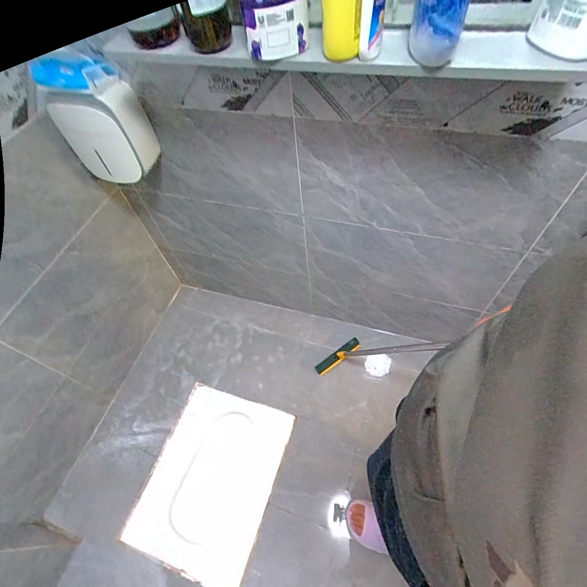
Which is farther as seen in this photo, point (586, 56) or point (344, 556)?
point (344, 556)

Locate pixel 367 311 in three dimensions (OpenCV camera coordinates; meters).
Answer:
(0.303, 0.075, 1.381)

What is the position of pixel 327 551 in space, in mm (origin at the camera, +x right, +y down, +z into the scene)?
(109, 831, 1092)

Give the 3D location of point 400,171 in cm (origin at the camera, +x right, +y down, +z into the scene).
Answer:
(25.9, -29.2, 81.8)

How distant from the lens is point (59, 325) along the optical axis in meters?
1.159

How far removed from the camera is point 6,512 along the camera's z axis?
3.484ft

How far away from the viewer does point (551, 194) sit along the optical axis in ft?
2.364

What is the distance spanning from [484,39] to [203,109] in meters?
0.628

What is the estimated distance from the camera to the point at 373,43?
0.487 meters

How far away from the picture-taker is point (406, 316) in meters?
1.313

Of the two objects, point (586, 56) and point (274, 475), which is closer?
point (586, 56)

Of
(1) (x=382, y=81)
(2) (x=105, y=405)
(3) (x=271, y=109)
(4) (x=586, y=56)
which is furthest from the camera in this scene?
(2) (x=105, y=405)

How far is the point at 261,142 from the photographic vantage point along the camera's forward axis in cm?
91.9

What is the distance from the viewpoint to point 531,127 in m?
0.625

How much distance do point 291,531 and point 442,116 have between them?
4.121 feet

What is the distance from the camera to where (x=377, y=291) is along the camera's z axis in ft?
4.098

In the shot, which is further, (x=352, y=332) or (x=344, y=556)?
(x=352, y=332)

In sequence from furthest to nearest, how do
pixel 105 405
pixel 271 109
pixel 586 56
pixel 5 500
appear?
pixel 105 405
pixel 5 500
pixel 271 109
pixel 586 56

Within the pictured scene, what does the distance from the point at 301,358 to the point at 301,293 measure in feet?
0.897

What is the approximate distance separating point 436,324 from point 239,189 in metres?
0.871

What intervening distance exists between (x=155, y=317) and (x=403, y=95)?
4.396 feet

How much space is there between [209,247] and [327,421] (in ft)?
2.717

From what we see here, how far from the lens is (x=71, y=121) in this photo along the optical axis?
84.3 cm
